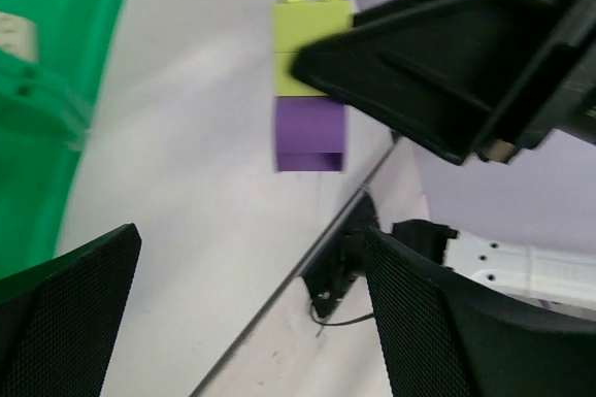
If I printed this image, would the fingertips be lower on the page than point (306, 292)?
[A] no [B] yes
A
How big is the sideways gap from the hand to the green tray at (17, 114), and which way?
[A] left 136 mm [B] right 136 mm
A
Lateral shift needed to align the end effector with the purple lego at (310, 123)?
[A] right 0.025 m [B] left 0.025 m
A
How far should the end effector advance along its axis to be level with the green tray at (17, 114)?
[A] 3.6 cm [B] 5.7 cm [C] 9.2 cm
C
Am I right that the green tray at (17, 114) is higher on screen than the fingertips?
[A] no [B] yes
B
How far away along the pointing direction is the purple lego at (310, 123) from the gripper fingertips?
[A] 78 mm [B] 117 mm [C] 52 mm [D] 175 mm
C
